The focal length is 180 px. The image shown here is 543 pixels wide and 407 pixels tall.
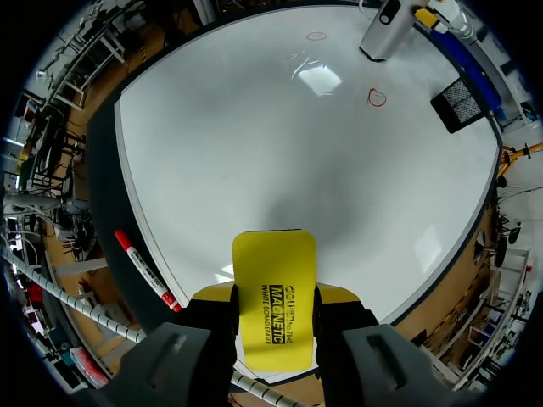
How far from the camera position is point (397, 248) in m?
0.17

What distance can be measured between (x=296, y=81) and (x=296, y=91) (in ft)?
0.06

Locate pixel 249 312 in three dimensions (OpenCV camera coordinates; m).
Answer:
(-0.015, 0.058, 0.086)

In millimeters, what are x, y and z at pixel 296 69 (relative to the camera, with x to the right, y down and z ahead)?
(28, -191, 193)

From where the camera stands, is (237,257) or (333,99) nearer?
(237,257)

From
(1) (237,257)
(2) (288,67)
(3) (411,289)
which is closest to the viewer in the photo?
(1) (237,257)

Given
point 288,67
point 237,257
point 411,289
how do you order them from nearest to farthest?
point 237,257 → point 411,289 → point 288,67

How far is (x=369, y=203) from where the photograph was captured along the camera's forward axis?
0.18 m

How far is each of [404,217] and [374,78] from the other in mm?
211

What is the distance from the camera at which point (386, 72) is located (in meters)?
0.19

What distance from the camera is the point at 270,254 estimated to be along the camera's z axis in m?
0.09

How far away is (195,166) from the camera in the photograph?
18.7 cm

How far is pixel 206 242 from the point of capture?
0.18 meters

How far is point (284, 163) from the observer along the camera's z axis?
0.18m

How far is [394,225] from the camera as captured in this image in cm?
17.7

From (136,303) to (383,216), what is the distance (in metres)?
0.37

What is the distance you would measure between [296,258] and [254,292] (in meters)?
0.03

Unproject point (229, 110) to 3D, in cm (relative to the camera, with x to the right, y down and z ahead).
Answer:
(-5.7, -11.9, 19.1)

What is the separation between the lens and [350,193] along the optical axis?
0.591 feet

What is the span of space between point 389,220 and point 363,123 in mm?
121

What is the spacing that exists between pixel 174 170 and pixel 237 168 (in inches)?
3.24

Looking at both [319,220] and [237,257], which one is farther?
[319,220]

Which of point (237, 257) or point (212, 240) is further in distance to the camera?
point (212, 240)
